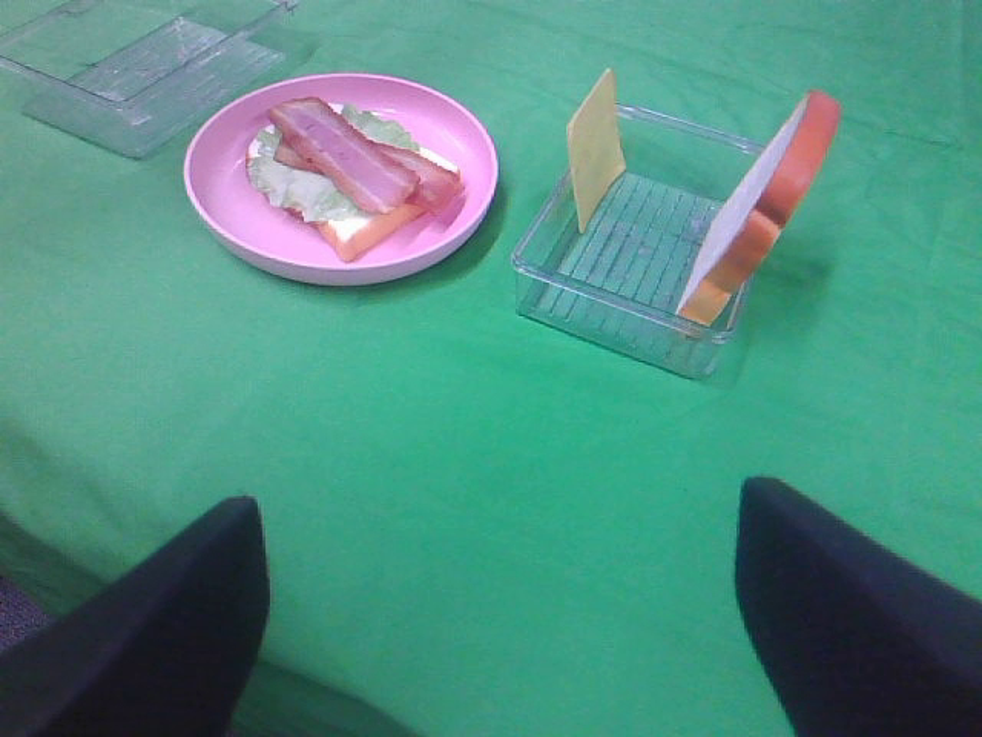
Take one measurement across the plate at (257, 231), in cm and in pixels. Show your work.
Real size ≈ 20.0 cm
Edges: (184, 179), (496, 179)
Apparent size = 496 − 184 = 312 px
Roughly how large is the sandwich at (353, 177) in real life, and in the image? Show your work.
Real size ≈ 12.9 cm
Edges: (269, 111), (410, 222)
Apparent size = √((410 − 269)² + (222 − 111)²) = 179 px
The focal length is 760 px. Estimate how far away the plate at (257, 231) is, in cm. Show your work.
Distance from the camera = focal length × real size / apparent size = 760 × 20.0 / 312 = 48.7 cm
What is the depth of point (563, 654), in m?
0.343
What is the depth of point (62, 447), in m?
0.394
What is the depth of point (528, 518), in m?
0.384
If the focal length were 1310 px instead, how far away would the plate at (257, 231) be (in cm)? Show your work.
Distance from the camera = focal length × real size / apparent size = 1310 × 20.0 / 312 = 84.0 cm
